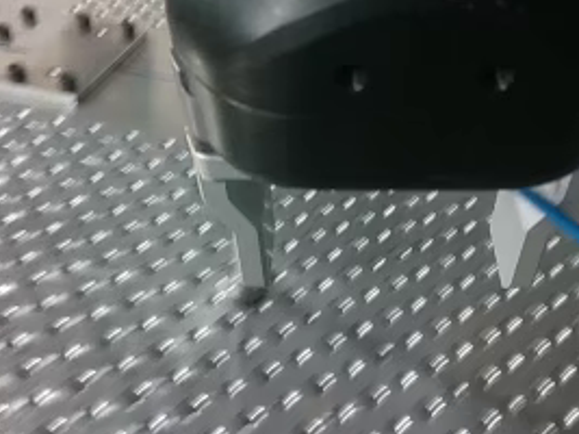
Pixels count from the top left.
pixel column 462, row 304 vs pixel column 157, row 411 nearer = pixel column 157, row 411
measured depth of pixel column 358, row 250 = 30 cm
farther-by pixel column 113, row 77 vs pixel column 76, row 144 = 6 cm
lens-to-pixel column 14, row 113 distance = 37 cm
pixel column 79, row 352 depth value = 24 cm
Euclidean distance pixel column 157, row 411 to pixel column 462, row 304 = 13 cm
